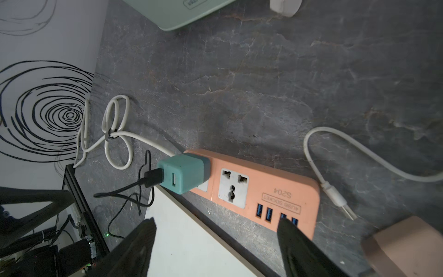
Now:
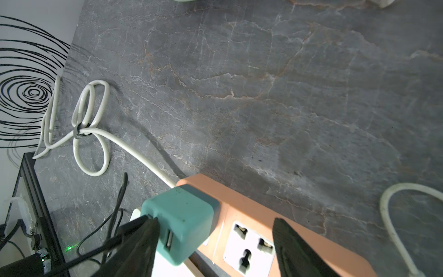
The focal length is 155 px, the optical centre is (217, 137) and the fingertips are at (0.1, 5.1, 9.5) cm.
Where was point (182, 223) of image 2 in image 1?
[180, 168]
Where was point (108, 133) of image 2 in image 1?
[130, 133]
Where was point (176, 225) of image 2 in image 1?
[176, 170]
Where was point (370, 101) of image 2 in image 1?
[292, 78]
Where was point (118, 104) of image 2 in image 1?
[133, 112]
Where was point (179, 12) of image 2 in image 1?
[169, 37]
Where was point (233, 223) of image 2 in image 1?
[221, 170]
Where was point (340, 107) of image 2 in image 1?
[275, 86]
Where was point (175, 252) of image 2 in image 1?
[178, 186]
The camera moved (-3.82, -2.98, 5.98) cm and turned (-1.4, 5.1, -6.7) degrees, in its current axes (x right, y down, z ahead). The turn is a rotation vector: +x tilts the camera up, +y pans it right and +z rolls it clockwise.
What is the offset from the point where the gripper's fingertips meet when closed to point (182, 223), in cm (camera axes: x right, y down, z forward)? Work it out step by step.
In image 1: (180, 168)
Lens distortion: small
Without the rotation = (180, 168) rotated by (1.4, -5.1, 6.7) degrees = (162, 159)
Parallax in y = 159 − 223 = -64 px
Pixels from centre = 159 − 137 = 22 px
Depth = (focal length × move down − pixels from centre × move ahead) ÷ parallax = (155 × (-2.98) − 22 × 5.98) ÷ (-64) = (-461.9 − 131.56) ÷ (-64) = -593.46 ÷ (-64) = 9.3 cm
Right of the camera ≈ -2.1 cm
Down from the camera ≈ 4.8 cm
Offset = (right, down, depth) − fingertips = (-2.1, 4.8, 9.3) − (0.1, 5.1, 9.5) = (-2.2, -0.3, -0.2) cm
Would closing now pinch that exact spot? maybe
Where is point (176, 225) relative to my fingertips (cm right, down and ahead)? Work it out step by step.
In image 1: (176, 170)
Lens distortion: small
Without the rotation = (176, 170) rotated by (1.4, -5.1, 6.7) degrees = (158, 161)
Parallax in y = 161 − 225 = -64 px
Pixels from centre = 161 − 137 = 24 px
Depth = (focal length × move down − pixels from centre × move ahead) ÷ parallax = (155 × (-2.98) − 24 × 5.98) ÷ (-64) = (-461.9 − 143.52) ÷ (-64) = -605.42 ÷ (-64) = 9.5 cm
Right of the camera ≈ -2.5 cm
Down from the camera ≈ 5.0 cm
Offset = (right, down, depth) − fingertips = (-2.5, 5.0, 9.5) − (0.1, 5.1, 9.5) = (-2.6, -0.1, 0.0) cm
Would closing now pinch that exact spot? maybe
